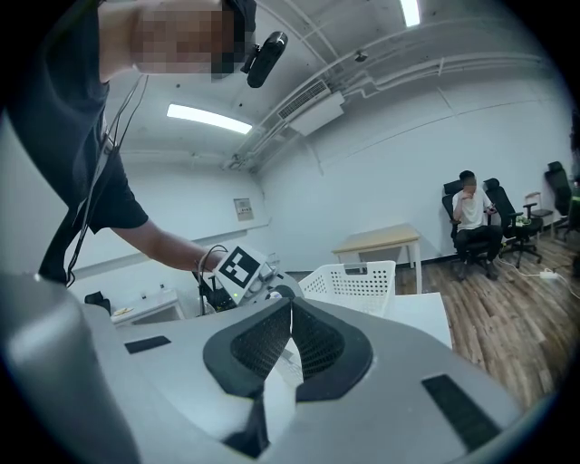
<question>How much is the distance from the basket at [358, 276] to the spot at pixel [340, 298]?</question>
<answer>That's roughly 123mm.</answer>
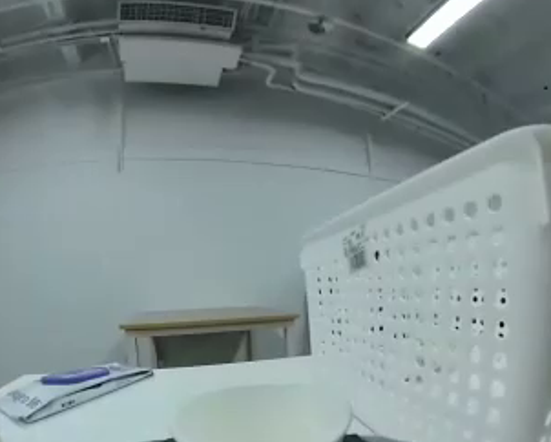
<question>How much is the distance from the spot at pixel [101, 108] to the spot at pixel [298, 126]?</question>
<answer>That's roughly 1990mm.</answer>
